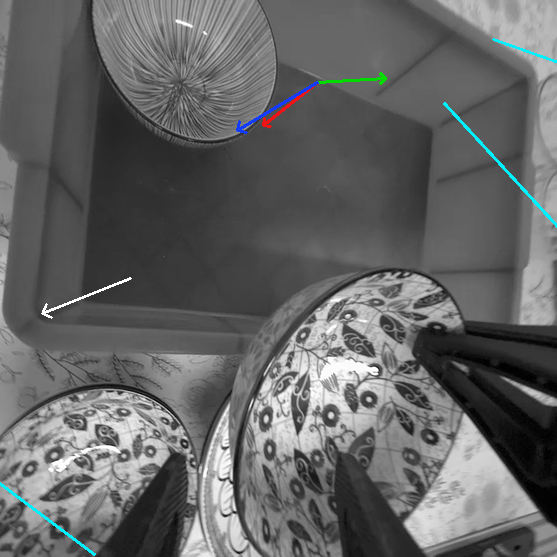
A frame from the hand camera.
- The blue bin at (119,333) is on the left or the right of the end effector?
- Left!
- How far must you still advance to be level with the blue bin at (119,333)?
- 2.6 in in the pointing direction.
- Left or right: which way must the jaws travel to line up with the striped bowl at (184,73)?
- Confirmed: left.
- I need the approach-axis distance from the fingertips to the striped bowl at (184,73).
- Estimated 8.5 in.
